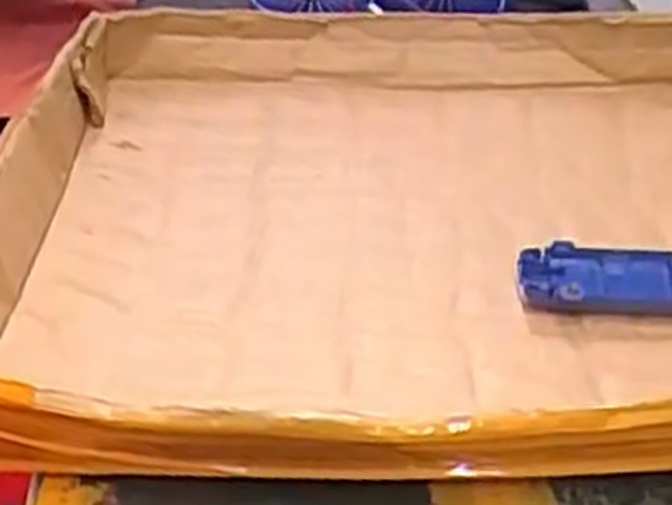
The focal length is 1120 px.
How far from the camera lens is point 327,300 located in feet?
1.80

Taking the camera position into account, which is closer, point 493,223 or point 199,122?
point 493,223

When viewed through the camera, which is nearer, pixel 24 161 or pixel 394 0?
pixel 24 161

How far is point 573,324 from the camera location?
20.81 inches

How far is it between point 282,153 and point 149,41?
0.11 meters

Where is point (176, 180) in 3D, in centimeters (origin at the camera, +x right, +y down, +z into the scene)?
(-8.9, -4.0, 62.9)

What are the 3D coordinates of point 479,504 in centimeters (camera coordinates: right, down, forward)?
(5.7, 9.9, 44.1)

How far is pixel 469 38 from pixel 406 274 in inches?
8.06

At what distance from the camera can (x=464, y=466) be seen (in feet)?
1.42

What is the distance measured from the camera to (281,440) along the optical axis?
1.365 feet

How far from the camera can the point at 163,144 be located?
2.153 ft

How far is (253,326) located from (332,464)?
0.366ft

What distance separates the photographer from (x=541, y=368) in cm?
50.7

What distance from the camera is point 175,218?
60.5 centimetres

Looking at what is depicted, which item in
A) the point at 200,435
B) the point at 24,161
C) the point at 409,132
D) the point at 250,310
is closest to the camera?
the point at 200,435

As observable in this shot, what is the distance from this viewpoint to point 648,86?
2.277 ft

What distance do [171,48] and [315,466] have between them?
1.125ft

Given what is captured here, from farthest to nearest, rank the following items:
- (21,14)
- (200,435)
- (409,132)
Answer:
(21,14) > (409,132) > (200,435)

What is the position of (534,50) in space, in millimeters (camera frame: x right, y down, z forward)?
(125, -127, 699)

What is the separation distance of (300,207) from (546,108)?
0.18 meters

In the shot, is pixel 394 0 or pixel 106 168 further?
pixel 394 0

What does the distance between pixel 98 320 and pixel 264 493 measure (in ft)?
0.45

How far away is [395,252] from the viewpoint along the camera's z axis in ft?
1.89
